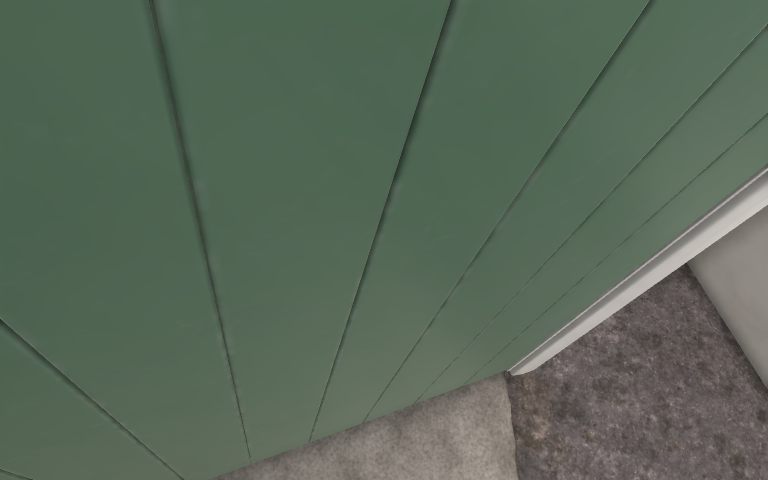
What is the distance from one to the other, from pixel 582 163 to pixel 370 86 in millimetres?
194

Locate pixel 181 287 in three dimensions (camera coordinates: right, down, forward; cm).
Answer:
(-10.8, 2.5, 31.8)

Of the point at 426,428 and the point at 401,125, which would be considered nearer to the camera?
the point at 401,125

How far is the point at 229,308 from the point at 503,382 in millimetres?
860

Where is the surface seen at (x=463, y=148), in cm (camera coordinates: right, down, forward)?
(4.0, -4.6, 29.8)

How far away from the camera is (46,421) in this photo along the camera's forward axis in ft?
1.395

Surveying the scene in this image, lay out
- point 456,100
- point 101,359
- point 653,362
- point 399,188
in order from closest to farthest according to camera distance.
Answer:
1. point 456,100
2. point 399,188
3. point 101,359
4. point 653,362

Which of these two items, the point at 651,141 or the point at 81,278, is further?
the point at 651,141

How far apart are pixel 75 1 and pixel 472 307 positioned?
0.490 metres

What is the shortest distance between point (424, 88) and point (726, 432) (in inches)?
51.51

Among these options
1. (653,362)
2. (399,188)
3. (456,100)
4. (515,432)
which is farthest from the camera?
(653,362)

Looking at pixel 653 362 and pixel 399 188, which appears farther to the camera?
pixel 653 362

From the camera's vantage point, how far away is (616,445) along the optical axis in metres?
1.194

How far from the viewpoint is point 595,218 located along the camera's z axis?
0.484 metres

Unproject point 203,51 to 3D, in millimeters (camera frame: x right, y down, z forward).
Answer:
(-55, -58, 182)

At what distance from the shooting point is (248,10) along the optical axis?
175mm

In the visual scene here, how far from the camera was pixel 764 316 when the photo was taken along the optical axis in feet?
4.169

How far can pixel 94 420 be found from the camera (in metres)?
0.464

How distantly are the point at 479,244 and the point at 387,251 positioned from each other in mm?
86

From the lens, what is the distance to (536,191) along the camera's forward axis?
385 mm

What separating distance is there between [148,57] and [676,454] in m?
1.318

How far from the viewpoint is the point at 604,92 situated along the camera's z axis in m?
0.301

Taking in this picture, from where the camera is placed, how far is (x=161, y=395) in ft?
1.546
